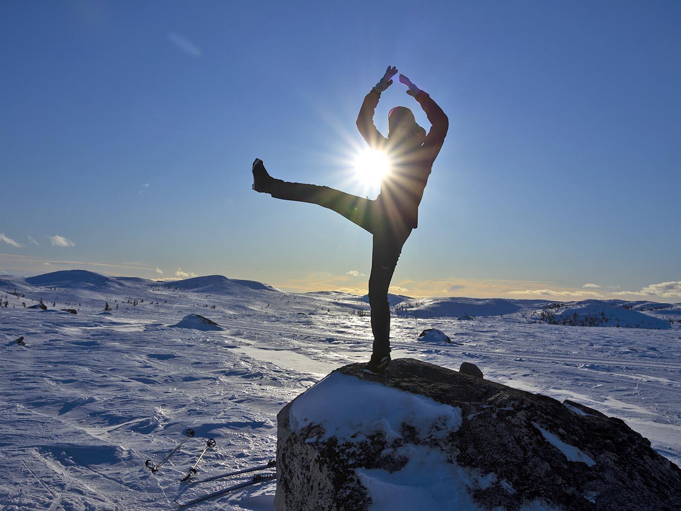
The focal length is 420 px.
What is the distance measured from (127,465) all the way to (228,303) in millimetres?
21863

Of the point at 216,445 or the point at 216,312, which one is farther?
the point at 216,312

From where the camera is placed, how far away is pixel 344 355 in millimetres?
9102

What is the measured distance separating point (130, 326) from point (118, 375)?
236 inches

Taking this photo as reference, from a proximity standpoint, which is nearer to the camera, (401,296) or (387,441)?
(387,441)

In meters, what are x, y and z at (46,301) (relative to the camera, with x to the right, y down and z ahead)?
(-12.61, 1.96, 18.44)

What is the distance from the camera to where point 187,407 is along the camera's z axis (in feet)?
15.7

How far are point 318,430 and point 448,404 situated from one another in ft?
2.12

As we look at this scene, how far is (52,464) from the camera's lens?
3211 mm

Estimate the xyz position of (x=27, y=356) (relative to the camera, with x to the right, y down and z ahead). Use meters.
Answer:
(-4.93, 1.59, 6.79)

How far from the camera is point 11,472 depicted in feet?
9.91

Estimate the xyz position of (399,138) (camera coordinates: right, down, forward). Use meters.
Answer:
(0.43, -0.86, 3.10)

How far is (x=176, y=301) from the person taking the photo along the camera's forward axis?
23.4m

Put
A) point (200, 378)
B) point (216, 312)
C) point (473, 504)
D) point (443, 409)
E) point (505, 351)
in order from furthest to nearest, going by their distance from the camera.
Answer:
point (216, 312) > point (505, 351) > point (200, 378) > point (443, 409) > point (473, 504)

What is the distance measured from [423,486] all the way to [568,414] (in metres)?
0.94

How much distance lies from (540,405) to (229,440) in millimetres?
2836

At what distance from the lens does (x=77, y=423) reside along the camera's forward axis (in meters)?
4.10

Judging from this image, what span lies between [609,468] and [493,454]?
49 cm

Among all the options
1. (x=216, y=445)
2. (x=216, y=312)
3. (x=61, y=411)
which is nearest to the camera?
(x=216, y=445)

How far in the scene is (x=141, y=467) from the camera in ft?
10.7

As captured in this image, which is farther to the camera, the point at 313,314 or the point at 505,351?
the point at 313,314

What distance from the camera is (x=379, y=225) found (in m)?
2.94

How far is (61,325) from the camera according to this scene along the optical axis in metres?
10.3
